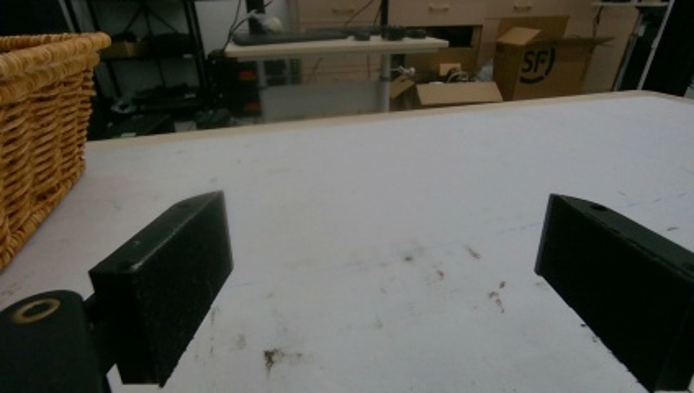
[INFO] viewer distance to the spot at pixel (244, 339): 129mm
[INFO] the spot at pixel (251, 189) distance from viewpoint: 233mm
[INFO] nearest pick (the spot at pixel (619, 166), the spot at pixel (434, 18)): the spot at pixel (619, 166)
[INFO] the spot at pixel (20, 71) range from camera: 146mm
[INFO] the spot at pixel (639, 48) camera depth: 2418mm
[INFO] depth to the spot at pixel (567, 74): 2263mm
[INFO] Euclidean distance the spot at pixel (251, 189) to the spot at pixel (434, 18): 2571mm
